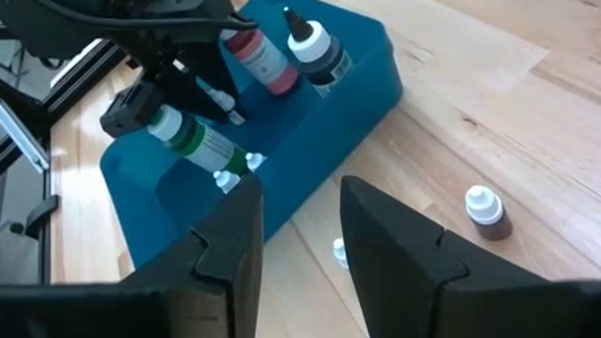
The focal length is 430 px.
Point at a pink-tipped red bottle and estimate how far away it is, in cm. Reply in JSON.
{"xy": [249, 44], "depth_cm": 39.0}
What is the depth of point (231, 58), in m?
0.481
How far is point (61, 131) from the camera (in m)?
0.698
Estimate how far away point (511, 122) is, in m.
0.286
